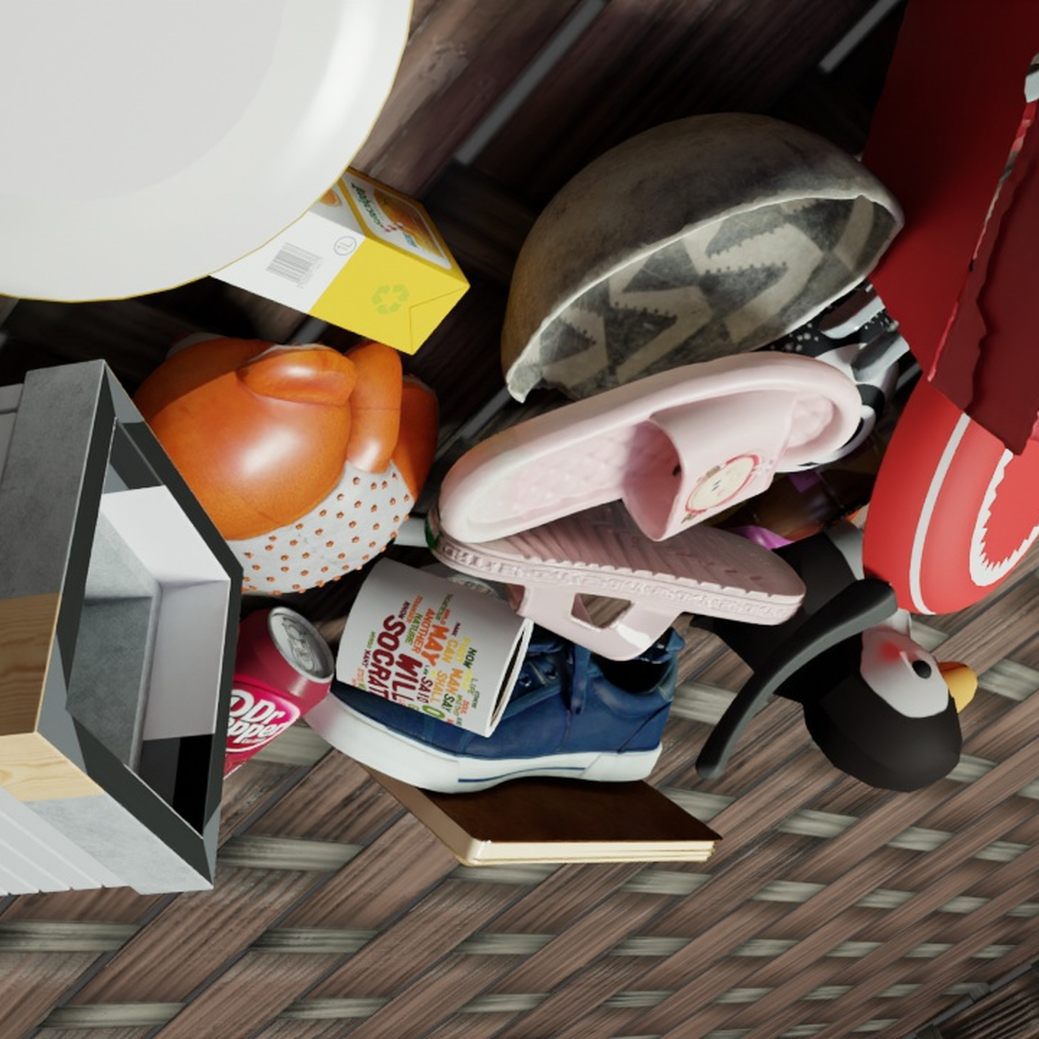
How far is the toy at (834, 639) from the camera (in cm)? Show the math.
Opposite edges: (696, 758), (960, 757)
True size parallel to the image plane ~ 17.4 cm
Size in the image = sqrt((960 - 696)**2 + (758 - 757)**2) = 264 px
Focal length ~ 1320 px
Depth = focal length * true size / size in the image = 1320 * 17.4 / 264 = 87.0 cm
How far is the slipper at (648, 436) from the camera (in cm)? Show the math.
Opposite edges: (443, 532), (856, 388)
True size parallel to the image plane ~ 21.4 cm
Size in the image = sqrt((856 - 443)**2 + (532 - 388)**2) = 437 px
Depth = focal length * true size / size in the image = 1320 * 21.4 / 437 = 64.6 cm
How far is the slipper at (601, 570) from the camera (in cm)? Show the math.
Opposite edges: (434, 547), (803, 597)
True size parallel to the image plane ~ 21.0 cm
Size in the image = sqrt((803 - 434)**2 + (597 - 547)**2) = 372 px
Depth = focal length * true size / size in the image = 1320 * 21.0 / 372 = 74.5 cm
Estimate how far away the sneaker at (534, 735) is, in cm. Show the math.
Opposite edges: (305, 721), (673, 694)
True size parallel to the image plane ~ 23.5 cm
Size in the image = sqrt((673 - 305)**2 + (721 - 694)**2) = 369 px
Depth = focal length * true size / size in the image = 1320 * 23.5 / 369 = 84.1 cm
